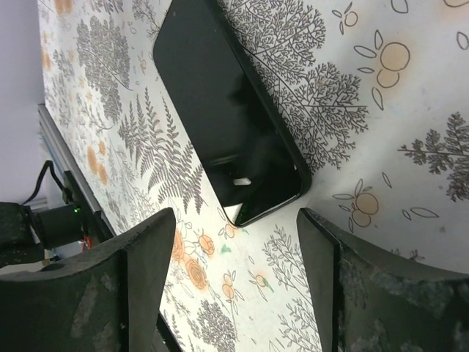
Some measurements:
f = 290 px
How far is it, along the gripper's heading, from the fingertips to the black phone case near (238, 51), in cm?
7.0
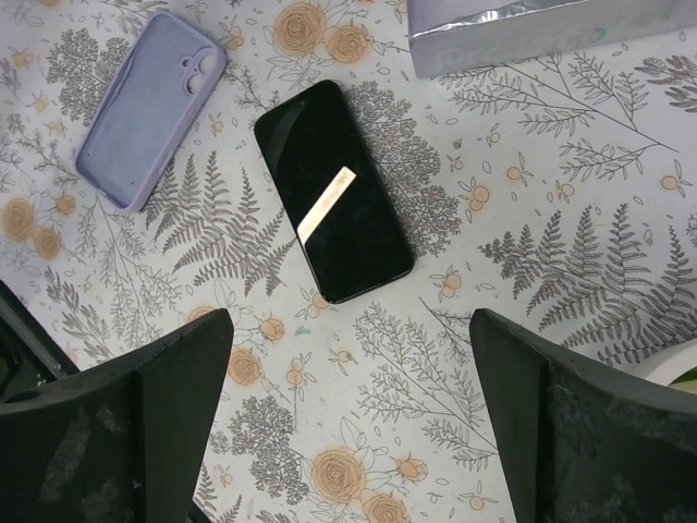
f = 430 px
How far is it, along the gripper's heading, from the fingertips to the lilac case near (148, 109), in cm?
23.8
